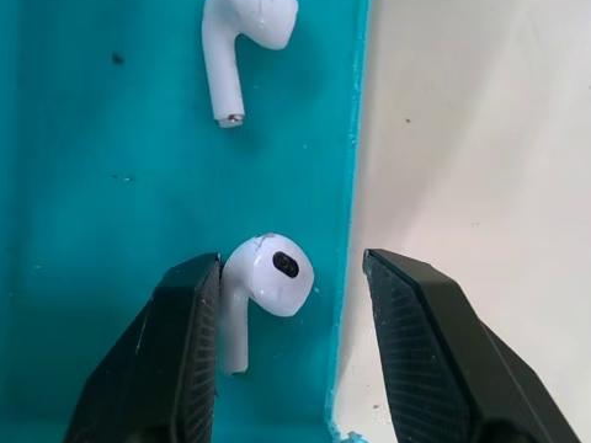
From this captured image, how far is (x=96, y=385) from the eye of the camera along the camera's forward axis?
0.062 meters

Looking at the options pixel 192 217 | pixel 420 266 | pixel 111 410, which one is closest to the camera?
pixel 111 410

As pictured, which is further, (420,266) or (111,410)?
(420,266)

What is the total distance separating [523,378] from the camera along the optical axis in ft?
0.215

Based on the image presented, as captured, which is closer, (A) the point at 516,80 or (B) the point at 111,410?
(B) the point at 111,410

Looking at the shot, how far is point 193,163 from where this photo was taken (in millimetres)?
123

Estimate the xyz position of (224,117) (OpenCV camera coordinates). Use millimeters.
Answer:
(-17, -25, 116)

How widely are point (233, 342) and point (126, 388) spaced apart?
0.176 ft

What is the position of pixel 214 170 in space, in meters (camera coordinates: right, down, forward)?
(-0.021, -0.013, 0.124)

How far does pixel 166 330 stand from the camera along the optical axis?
6.9 centimetres

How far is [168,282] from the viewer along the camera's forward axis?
0.079 meters

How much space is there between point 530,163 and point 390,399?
3.78 inches

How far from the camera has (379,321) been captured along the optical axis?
95 mm

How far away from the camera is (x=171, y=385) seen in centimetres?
6.2

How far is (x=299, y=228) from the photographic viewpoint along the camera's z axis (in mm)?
130

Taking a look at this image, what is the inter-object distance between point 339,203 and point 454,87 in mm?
48

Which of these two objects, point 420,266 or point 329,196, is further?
point 329,196

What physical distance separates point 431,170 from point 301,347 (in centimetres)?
6.3

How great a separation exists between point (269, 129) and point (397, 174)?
3.9 centimetres

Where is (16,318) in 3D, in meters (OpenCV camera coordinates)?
(-0.071, 0.025, 0.119)

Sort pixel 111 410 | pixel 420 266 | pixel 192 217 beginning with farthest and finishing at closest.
pixel 192 217
pixel 420 266
pixel 111 410

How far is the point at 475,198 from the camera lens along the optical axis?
0.147m

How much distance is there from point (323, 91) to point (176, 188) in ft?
0.151
